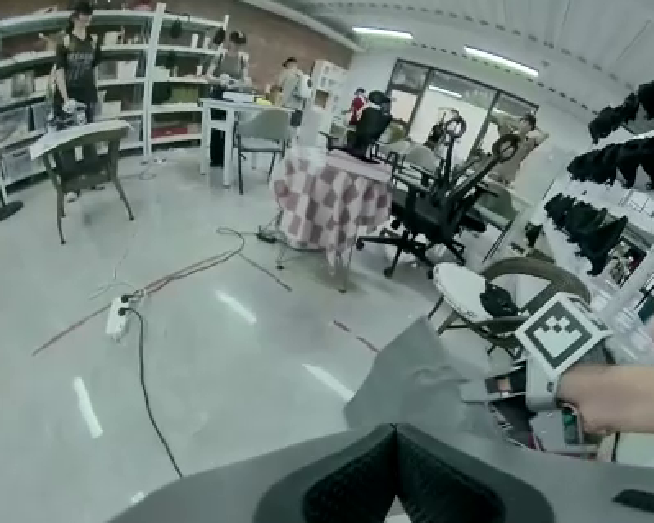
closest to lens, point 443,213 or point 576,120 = Point 443,213
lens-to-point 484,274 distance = 1.06m
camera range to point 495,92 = 3.93m
